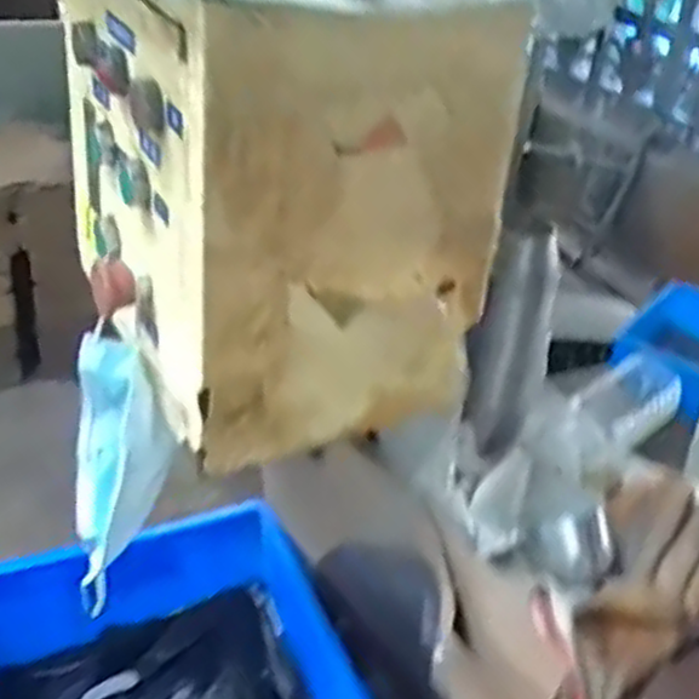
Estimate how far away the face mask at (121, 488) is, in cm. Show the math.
Edges: (99, 321), (99, 615)
Real size ~ 20.7 cm
Size in pixels = 615 - 321 = 294 px
Focal length ~ 900 px
Distance = focal length * real size / size in pixels = 900 * 20.7 / 294 = 63.4 cm
